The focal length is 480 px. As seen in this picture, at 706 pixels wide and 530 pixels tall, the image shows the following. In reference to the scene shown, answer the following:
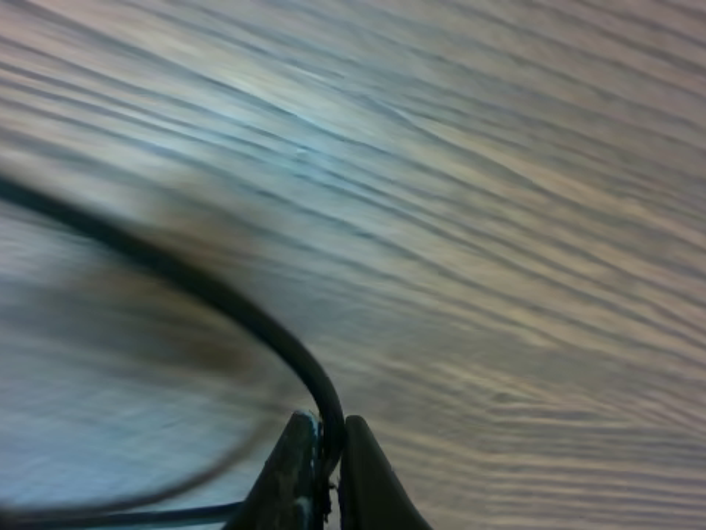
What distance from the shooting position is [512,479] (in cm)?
15.8

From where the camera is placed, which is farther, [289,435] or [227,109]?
[227,109]

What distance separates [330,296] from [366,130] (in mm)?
49

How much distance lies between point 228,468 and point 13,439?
0.06 m

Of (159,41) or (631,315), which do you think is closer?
(159,41)

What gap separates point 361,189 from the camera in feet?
0.46

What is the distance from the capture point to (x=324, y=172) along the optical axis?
0.14 meters

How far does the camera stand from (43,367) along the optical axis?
11.9 cm

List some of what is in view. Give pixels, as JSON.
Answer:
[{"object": "single black cord", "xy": [228, 301]}]

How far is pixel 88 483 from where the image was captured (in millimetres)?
124

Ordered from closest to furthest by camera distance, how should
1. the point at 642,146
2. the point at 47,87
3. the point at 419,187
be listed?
the point at 47,87, the point at 419,187, the point at 642,146

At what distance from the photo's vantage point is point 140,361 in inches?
4.94

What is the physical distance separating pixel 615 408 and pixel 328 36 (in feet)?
0.51

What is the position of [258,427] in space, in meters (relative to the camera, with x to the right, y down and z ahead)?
(-0.027, 0.046, 0.135)

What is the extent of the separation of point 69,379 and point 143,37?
0.09 metres

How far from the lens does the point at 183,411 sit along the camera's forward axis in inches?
5.08

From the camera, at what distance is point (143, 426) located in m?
0.13

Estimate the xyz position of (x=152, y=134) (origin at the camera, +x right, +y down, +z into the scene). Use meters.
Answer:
(-0.053, -0.034, 0.123)
